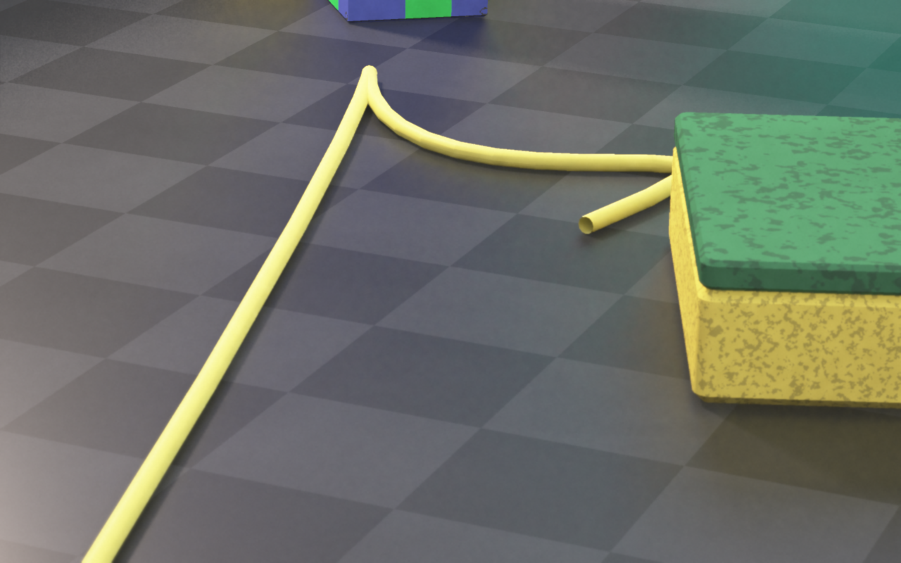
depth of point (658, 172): 665 mm
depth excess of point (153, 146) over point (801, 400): 148 mm
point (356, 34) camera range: 777 mm
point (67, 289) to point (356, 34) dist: 216 mm
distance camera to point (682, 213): 574 mm
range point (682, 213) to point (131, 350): 117 mm
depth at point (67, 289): 580 mm
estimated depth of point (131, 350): 549 mm
